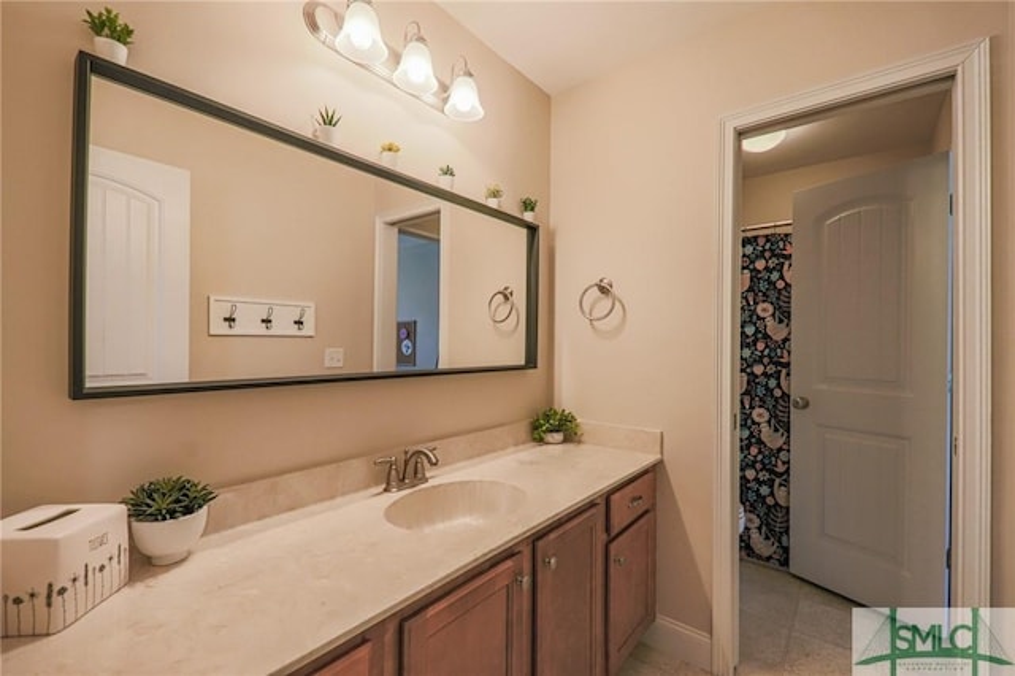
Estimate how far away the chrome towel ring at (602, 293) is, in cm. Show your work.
Endpoints: (591, 283), (604, 321)
Actual size ≈ 18.1 cm
Apparent size = √((604 − 591)² + (321 − 283)²) = 40 px
Focal length ≈ 440 px
Depth = focal length × actual size ÷ apparent size = 440 × 18.1 ÷ 40 = 199.1 cm
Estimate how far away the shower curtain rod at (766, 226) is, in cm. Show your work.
Endpoints: (740, 231), (792, 223)
Actual size ≈ 32.7 cm
Apparent size = √((792 − 740)² + (231 − 223)²) = 53 px
Depth = focal length × actual size ÷ apparent size = 440 × 32.7 ÷ 53 = 271.5 cm
